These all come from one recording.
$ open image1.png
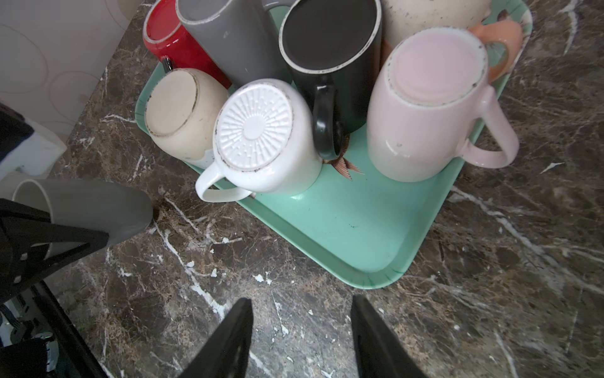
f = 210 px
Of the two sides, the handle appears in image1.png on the right.
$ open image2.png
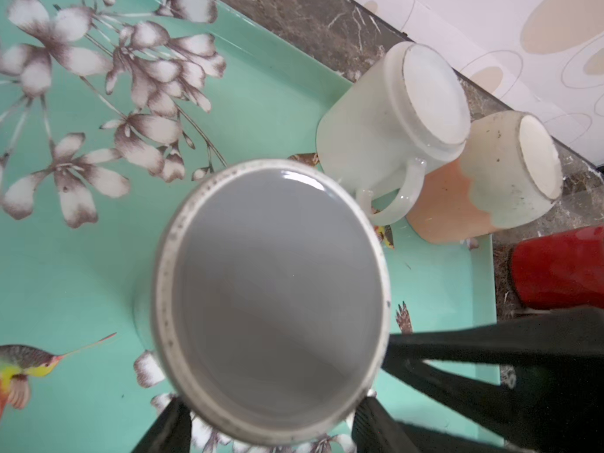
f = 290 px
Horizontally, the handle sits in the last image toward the right.
